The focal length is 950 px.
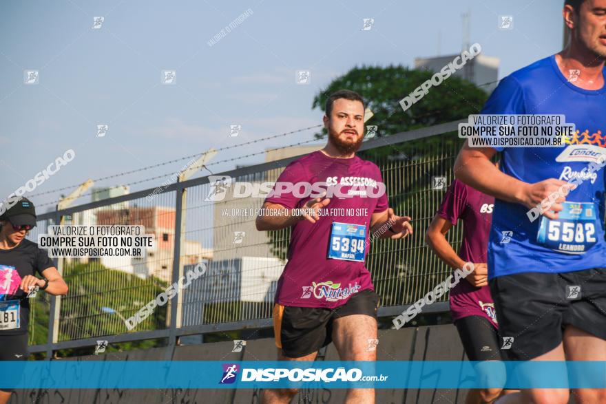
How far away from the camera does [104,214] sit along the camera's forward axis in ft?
43.3

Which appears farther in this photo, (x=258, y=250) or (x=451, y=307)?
(x=258, y=250)

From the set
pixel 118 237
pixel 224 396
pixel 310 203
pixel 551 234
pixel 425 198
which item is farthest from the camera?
pixel 118 237

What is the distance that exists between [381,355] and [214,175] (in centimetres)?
327

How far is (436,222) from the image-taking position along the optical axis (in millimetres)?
7805

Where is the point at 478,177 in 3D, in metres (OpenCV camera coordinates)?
(0.87, -0.12, 4.70)

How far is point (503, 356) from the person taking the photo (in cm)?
681

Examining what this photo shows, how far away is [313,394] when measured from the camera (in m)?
9.38

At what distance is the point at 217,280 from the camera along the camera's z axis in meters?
11.0

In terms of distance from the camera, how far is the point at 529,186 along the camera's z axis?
14.6 ft

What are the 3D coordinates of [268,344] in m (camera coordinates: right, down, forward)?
(-0.36, 1.52, 10.14)

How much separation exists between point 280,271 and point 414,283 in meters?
1.86

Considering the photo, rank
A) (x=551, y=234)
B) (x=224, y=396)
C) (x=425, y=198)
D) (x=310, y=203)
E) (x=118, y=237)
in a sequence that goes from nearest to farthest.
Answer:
(x=551, y=234), (x=310, y=203), (x=425, y=198), (x=224, y=396), (x=118, y=237)

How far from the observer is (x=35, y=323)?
48.5ft

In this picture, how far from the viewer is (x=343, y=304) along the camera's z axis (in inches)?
277

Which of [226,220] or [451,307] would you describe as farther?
[226,220]

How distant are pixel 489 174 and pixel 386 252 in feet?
15.4

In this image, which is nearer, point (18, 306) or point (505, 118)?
point (505, 118)

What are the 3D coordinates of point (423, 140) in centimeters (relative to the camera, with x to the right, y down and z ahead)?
(117, -59, 924)

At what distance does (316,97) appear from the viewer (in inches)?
1602

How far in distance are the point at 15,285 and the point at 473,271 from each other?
511 cm

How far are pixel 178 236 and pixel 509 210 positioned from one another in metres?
7.31

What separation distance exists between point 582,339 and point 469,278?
2868mm
